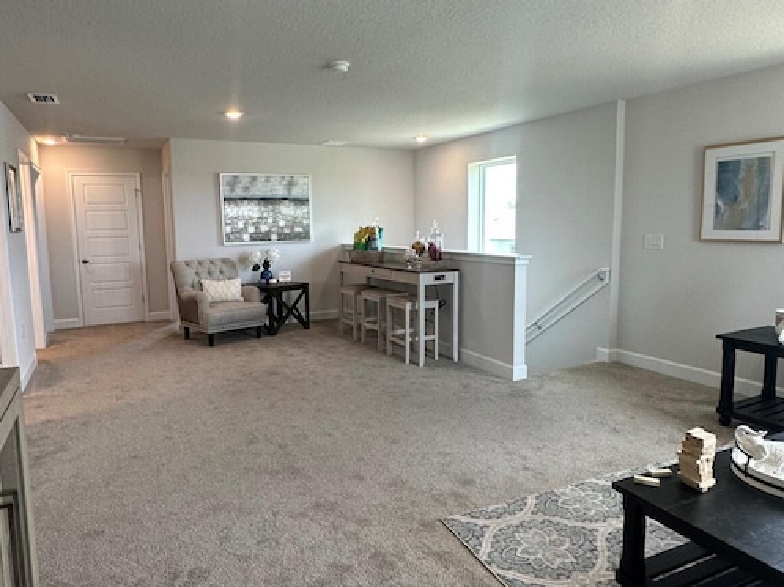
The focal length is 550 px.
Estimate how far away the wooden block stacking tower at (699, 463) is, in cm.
177.5
